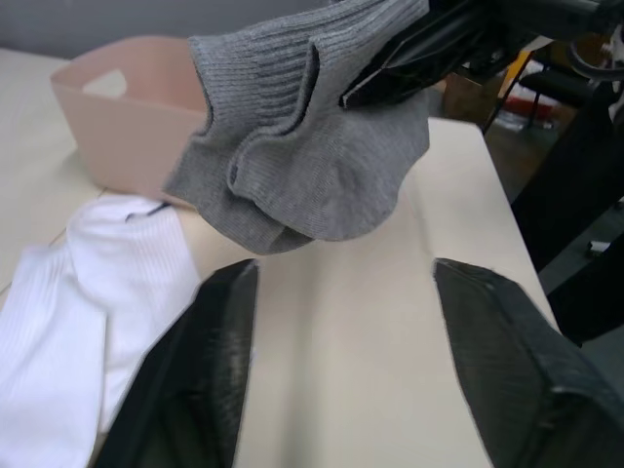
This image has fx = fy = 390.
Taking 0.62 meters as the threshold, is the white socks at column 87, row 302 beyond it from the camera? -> Nope
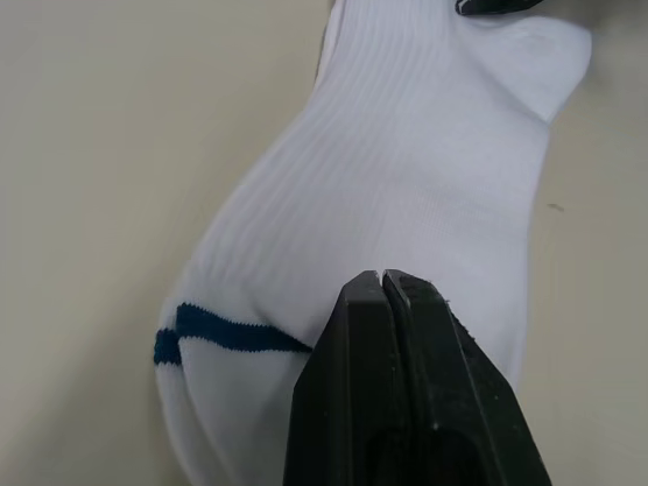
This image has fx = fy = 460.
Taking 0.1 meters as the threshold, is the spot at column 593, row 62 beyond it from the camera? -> Yep
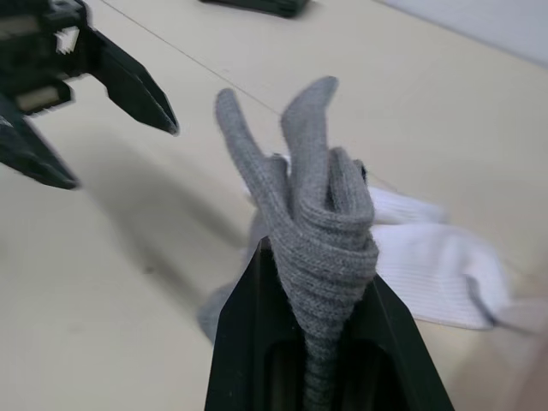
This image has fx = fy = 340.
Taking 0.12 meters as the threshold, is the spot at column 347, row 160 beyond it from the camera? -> Nope
